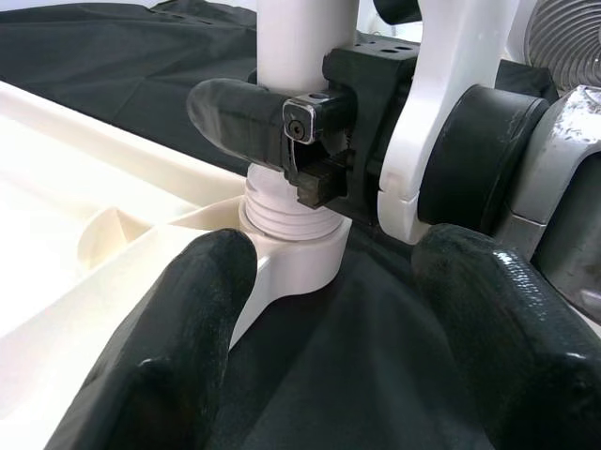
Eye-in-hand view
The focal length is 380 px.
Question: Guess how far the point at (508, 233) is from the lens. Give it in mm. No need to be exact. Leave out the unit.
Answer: 91

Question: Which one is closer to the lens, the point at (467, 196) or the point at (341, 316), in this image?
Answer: point at (467, 196)

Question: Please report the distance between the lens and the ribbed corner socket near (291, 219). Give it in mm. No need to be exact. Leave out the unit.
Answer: 152

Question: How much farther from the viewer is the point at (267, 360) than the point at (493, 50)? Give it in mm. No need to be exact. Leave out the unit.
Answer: 46

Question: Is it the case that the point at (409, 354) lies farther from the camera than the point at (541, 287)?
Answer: yes

